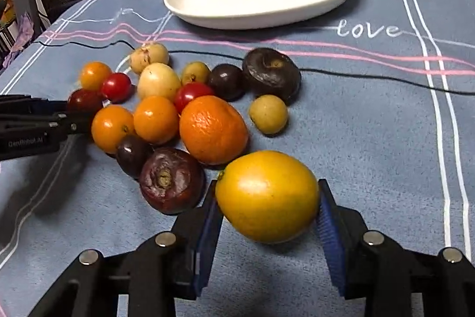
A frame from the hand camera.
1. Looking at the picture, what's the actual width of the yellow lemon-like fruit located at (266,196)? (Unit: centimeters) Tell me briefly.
In reality, the yellow lemon-like fruit located at (266,196) is 3.7 cm wide.
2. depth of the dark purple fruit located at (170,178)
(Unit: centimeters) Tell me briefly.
Measured from the camera, the dark purple fruit located at (170,178) is 15.1 cm away.
